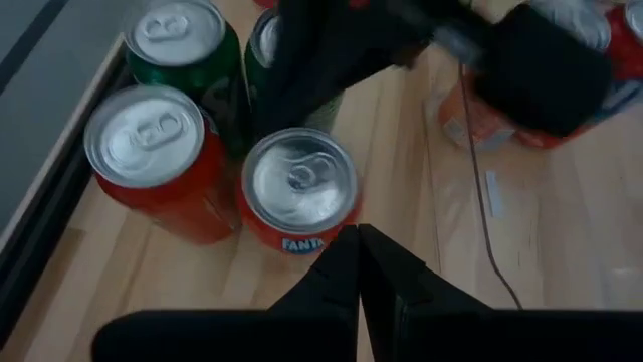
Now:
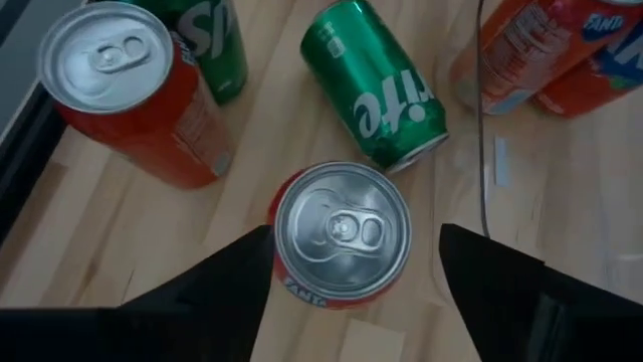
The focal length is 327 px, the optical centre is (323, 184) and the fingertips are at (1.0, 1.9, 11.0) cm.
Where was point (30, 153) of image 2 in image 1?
[51, 219]
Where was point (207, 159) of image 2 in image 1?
[226, 216]
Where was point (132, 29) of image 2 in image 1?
[166, 109]
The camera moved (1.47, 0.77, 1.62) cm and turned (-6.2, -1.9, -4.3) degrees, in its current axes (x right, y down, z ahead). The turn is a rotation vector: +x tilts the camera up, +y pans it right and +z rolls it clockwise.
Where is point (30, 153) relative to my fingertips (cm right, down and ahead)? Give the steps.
In image 1: (51, 219)
Lens distortion: small
Without the rotation = (51, 219) rotated by (6.2, 1.9, 4.3) degrees = (69, 164)
Parallax in x = 69 - 30 = 39 px
Pixels from centre = 69 - 323 = -254 px
Depth = (focal length * move right - pixels from centre * move ahead) / parallax = (327 * 1.47 - (-254) * 1.62) / 39 = (480.69 - (-411.48)) / 39 = 892.17 / 39 = 22.9 cm
Right of the camera: about -20.9 cm
Down from the camera: about -2.2 cm
From the fingertips = (right, down, depth) - fingertips = (-20.9, -2.2, 22.9) - (1.0, 1.9, 11.0) = (-21.9, -4.1, 11.9) cm
Between the fingers? no
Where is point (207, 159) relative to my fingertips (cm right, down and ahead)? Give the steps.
In image 1: (226, 216)
Lens distortion: small
Without the rotation = (226, 216) rotated by (6.2, 1.9, 4.3) degrees = (237, 174)
Parallax in x = 237 - 207 = 30 px
Pixels from centre = 237 - 323 = -86 px
Depth = (focal length * move right - pixels from centre * move ahead) / parallax = (327 * 1.47 - (-86) * 1.62) / 30 = (480.69 - (-139.32)) / 30 = 620.01 / 30 = 20.7 cm
Right of the camera = (x - centre x) * depth / focal length = (207 - 323) * 20.7 / 327 = -7.3 cm
Down from the camera = (y - centre y) * depth / focal length = (159 - 184) * 20.7 / 327 = -1.6 cm
From the fingertips = (right, down, depth) - fingertips = (-7.3, -1.6, 20.7) - (1.0, 1.9, 11.0) = (-8.3, -3.5, 9.7) cm
Between the fingers? no
